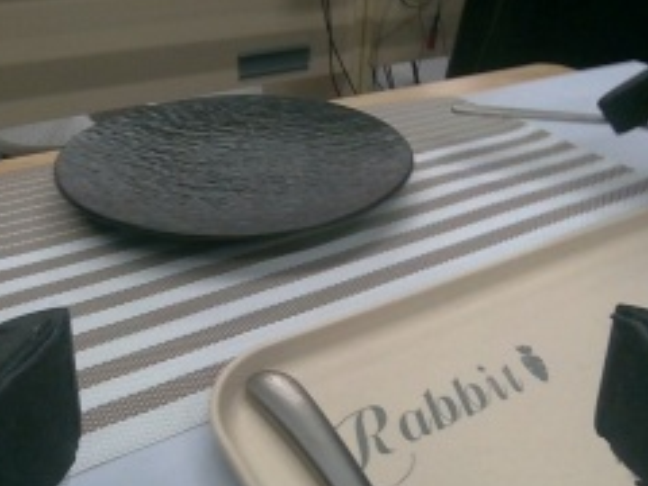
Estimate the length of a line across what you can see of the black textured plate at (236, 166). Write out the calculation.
Actual size: about 19.8 cm
Opposite edges: (55, 166), (411, 166)
Apparent size = 411 - 55 = 356 px
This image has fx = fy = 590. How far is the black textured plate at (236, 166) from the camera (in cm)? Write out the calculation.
Distance = focal length * actual size / apparent size = 590 * 19.8 / 356 = 32.8 cm
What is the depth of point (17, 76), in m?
1.246
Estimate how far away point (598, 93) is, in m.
0.512
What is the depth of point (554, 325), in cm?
24.1
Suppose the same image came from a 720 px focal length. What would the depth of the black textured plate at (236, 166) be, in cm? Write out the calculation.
Distance = focal length * actual size / apparent size = 720 * 19.8 / 356 = 40.0 cm
